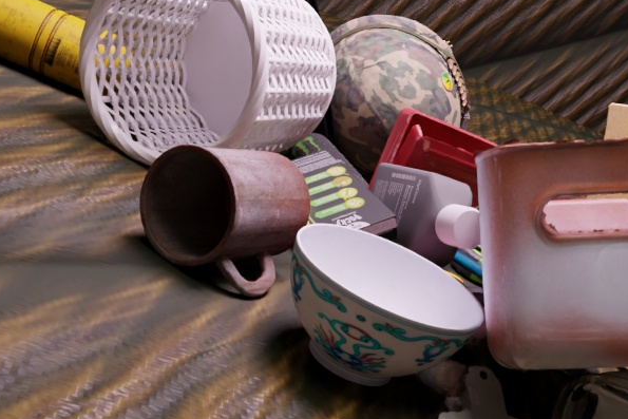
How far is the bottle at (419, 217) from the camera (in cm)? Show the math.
Edges: (377, 166), (473, 204)
Actual size ≈ 9.6 cm
Apparent size = √((473 − 377)² + (204 − 166)²) = 103 px
Focal length ≈ 970 px
Depth = focal length × actual size / apparent size = 970 × 9.6 / 103 = 90.4 cm
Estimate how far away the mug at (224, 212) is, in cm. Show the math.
Edges: (140, 215), (310, 215)
Actual size ≈ 13.2 cm
Apparent size = 310 − 140 = 170 px
Depth = focal length × actual size / apparent size = 970 × 13.2 / 170 = 75.3 cm
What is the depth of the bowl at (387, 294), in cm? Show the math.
Edges: (294, 306), (481, 307)
Actual size ≈ 13.4 cm
Apparent size = √((481 − 294)² + (307 − 306)²) = 187 px
Depth = focal length × actual size / apparent size = 970 × 13.4 / 187 = 69.5 cm
